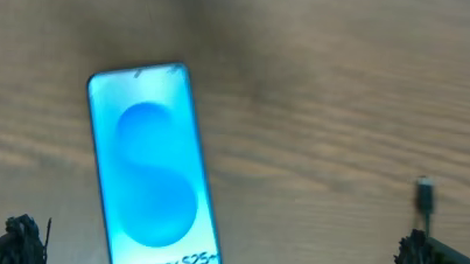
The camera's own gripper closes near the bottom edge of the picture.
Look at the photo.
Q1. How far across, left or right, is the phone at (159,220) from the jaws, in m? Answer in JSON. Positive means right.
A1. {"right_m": -0.04}

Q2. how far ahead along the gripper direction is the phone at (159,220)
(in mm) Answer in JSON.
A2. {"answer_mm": 135}

